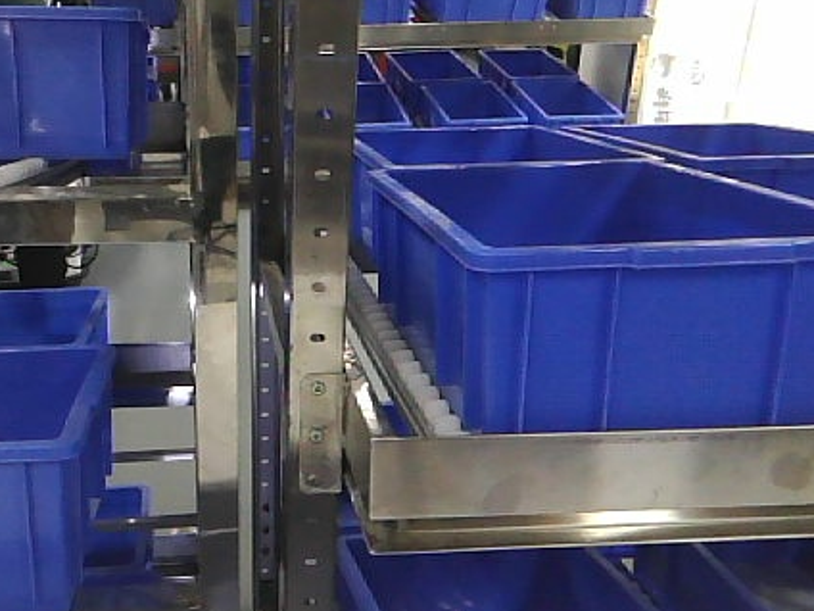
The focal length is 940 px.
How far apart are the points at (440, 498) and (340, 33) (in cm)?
36.8
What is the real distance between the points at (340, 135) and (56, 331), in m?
0.93
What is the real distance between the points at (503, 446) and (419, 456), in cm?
6.7
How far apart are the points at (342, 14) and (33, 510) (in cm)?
49.6
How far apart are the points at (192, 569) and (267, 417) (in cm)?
36.1
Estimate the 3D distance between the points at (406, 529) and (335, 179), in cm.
29.4
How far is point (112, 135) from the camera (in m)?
1.12
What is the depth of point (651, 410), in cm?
75.9
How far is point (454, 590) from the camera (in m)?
1.38
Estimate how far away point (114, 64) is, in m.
1.11
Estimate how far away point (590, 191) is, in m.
1.15
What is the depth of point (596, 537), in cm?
79.1
